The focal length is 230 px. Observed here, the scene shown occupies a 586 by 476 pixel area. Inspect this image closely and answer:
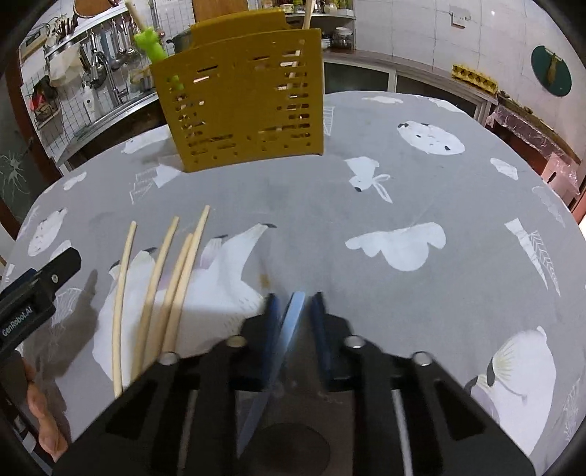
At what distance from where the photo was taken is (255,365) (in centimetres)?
6.9

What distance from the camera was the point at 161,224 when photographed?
0.573 feet

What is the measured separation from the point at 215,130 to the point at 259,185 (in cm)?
7.3

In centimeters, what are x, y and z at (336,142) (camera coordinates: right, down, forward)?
(4.7, -10.9, 23.1)

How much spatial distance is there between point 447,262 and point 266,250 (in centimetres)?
12.9

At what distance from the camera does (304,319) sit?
0.392ft

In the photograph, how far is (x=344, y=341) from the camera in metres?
0.080

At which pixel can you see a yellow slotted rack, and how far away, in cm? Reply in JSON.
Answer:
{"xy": [245, 106], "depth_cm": 17.6}

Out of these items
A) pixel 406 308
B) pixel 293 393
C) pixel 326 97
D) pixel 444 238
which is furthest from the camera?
pixel 326 97

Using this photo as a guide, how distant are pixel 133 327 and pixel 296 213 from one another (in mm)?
147

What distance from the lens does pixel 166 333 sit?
114mm

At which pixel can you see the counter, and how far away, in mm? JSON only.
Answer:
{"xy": [403, 175], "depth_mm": 191}

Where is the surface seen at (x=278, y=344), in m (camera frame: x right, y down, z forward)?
(-0.008, 0.055, 0.111)

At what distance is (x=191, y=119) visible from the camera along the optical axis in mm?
177

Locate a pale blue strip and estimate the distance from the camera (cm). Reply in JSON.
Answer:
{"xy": [289, 329], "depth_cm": 11.6}

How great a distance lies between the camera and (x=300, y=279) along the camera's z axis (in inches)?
5.32

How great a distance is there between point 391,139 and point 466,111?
102.0 centimetres

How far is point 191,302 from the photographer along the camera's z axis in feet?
0.420

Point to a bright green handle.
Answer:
(150,40)

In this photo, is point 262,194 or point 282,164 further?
point 282,164

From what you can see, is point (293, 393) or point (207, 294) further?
point (207, 294)
